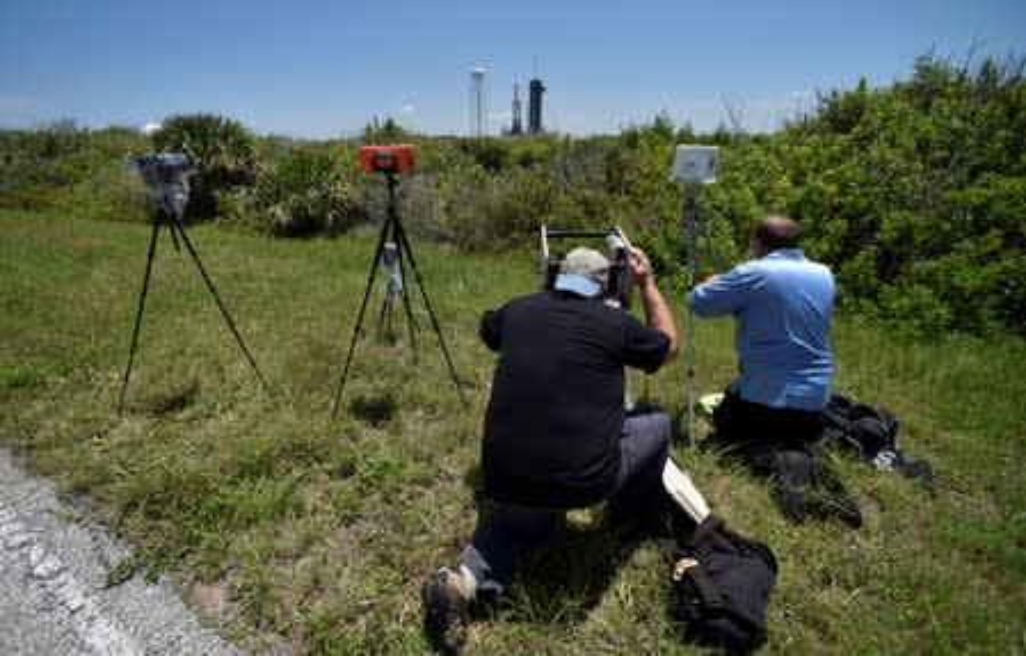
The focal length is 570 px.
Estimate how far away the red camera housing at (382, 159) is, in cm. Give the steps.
Edge pixels: (357, 159), (415, 159)
Physical span ≈ 31.2 cm
Apparent span = 415 − 357 = 58 px
Depth = focal length × physical span ÷ apparent span = 570 × 31.2 ÷ 58 = 306.6 cm
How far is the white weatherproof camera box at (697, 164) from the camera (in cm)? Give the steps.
Edge pixels: (672, 164), (717, 164)
Physical span ≈ 21.9 cm
Apparent span = 717 − 672 = 45 px
Depth = focal length × physical span ÷ apparent span = 570 × 21.9 ÷ 45 = 277.4 cm
